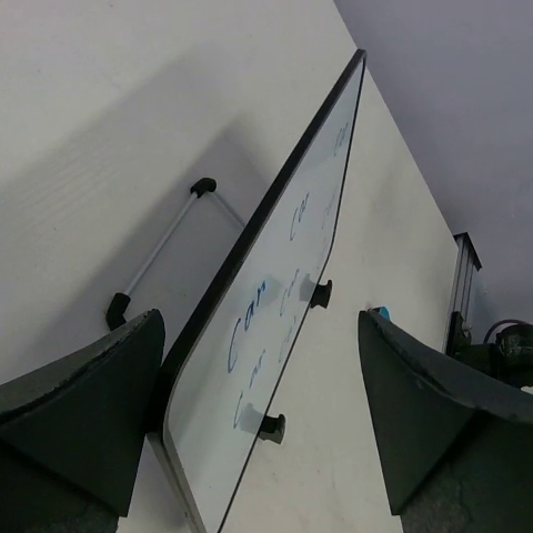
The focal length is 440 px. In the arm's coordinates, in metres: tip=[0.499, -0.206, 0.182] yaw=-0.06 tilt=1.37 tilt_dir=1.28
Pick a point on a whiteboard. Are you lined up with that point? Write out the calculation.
Whiteboard: at (223, 366)
Spot straight below the gripper: (225, 330)
Gap right in the picture ~ 0.016 m
Gap up in the picture ~ -0.010 m
Picture right, in the arm's axes = (cos(yaw), sin(yaw)) = (cos(-0.06), sin(-0.06)) = (0.998, -0.060)
Picture up, in the arm's axes = (-sin(yaw), cos(yaw)) = (0.060, 0.998)
Move = gap right * picture right + gap up * picture up = 0.016 * (0.998, -0.060) + (-0.010) * (0.060, 0.998) = (0.015, -0.011) m
Goal = tip + move = (0.499, -0.206) + (0.015, -0.011) = (0.514, -0.217) m
Distance to move = sqrt(0.015**2 + (-0.011)**2) = 0.019 m
Lined up (within 0.02 m)? 0.019 < 0.02, so yes
